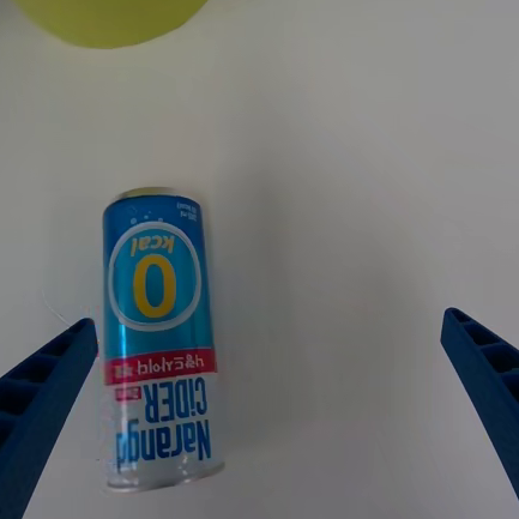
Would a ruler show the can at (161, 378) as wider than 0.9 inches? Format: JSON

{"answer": true}

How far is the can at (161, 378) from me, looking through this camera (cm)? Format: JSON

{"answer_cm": 20.5}

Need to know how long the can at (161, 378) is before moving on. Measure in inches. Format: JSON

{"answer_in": 5.2}

